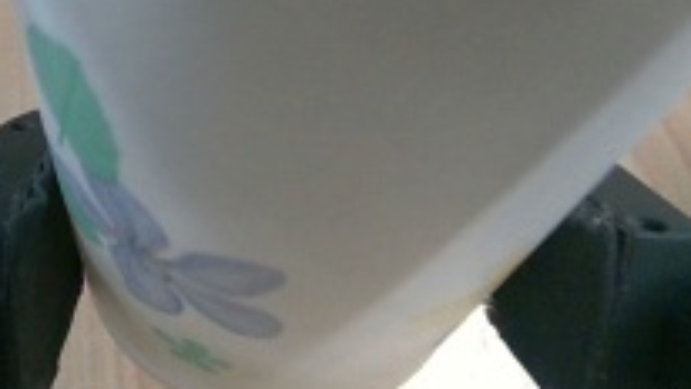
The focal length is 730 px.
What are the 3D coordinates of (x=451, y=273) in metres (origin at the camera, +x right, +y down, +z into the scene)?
(0.009, 0.007, 0.071)

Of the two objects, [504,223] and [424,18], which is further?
[504,223]

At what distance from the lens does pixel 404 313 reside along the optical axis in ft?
0.246

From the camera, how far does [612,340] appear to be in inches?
2.99

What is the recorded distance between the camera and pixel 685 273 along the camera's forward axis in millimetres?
75

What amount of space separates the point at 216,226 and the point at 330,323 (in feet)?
0.063

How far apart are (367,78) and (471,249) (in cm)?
2.8

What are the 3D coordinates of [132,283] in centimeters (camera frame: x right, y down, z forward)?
(-2.1, 0.9, 7.2)

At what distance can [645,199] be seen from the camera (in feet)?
0.259

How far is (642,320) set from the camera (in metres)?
0.075

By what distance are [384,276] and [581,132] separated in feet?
0.069

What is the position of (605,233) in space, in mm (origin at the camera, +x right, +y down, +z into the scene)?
(24, 3, 76)

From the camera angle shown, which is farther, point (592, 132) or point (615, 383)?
point (615, 383)

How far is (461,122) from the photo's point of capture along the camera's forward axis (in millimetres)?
48

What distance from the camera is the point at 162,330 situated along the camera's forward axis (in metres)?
0.078

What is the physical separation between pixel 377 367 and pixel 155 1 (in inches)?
2.26

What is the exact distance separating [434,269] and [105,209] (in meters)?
0.030

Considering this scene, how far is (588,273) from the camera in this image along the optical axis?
77 mm

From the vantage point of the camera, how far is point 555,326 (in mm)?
83

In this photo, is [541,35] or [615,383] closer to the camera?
[541,35]
